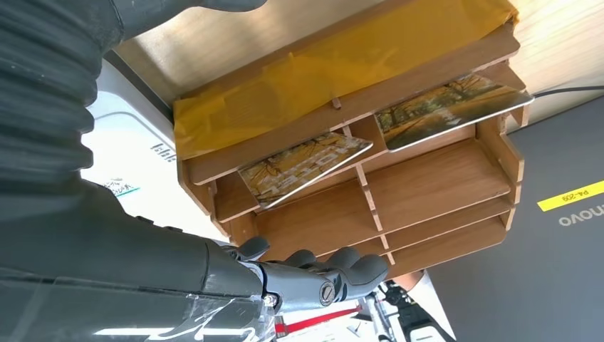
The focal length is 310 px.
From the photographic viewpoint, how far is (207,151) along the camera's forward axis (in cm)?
18.1

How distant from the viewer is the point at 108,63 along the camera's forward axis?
150 millimetres

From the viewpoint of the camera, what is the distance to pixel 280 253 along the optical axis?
0.797ft

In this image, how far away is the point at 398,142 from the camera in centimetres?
12.4

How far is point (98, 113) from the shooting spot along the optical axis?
16.1 centimetres
